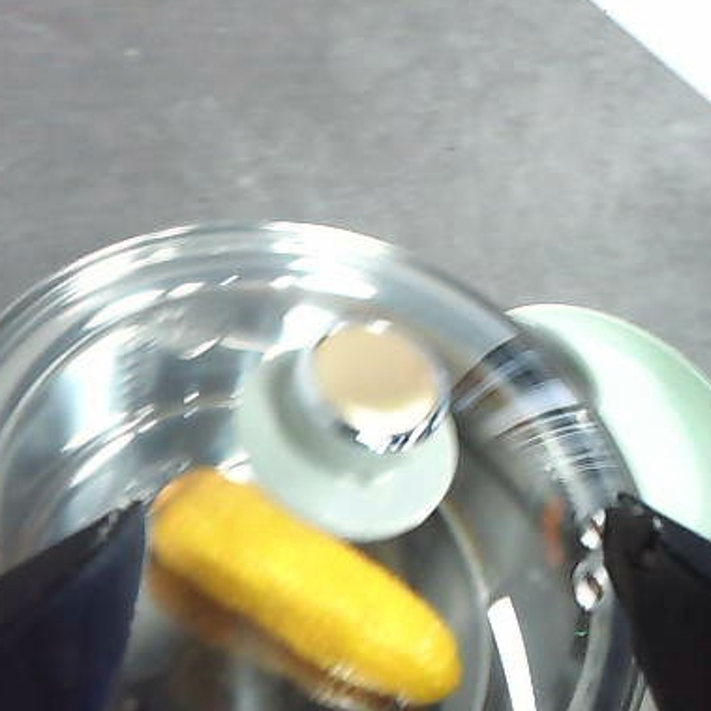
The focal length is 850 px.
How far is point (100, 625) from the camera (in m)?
0.11
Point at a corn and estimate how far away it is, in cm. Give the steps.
Position in the image: (308, 586)
Edges: (162, 495), (454, 690)
Size in the image = √((454 - 162)² + (690 - 495)²) = 351 px
Real size ≈ 10.4 cm
Distance = focal length · real size / size in the image = 850 · 10.4 / 351 = 25.2 cm
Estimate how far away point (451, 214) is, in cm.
63.3
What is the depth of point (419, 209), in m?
0.62
